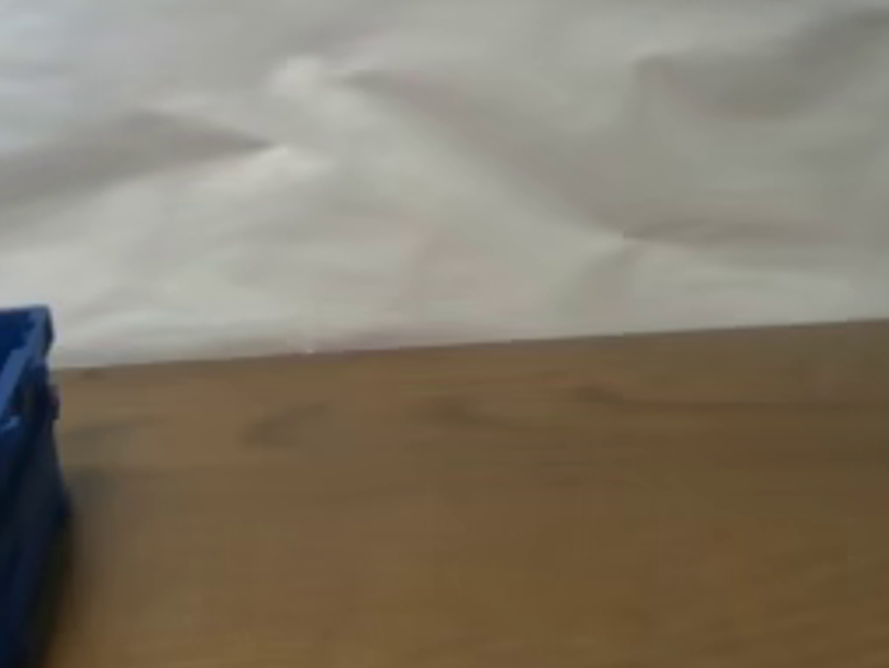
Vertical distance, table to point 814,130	11.0 cm
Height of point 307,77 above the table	14.5 cm
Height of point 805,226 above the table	5.8 cm
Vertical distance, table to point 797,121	11.4 cm
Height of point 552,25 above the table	16.5 cm
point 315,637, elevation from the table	0.0 cm
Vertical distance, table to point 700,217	6.6 cm
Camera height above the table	24.7 cm
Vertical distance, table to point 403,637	0.0 cm
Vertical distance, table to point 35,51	16.3 cm
